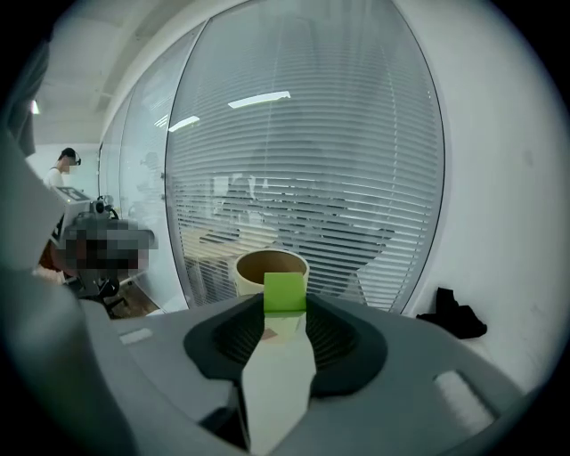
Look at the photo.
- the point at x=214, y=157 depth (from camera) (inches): 17
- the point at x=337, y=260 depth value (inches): 16
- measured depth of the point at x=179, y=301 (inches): 27
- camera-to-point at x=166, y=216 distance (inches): 22
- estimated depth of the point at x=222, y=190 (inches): 18
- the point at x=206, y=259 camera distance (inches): 22
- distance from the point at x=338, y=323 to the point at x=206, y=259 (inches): 26
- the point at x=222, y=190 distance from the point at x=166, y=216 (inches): 15
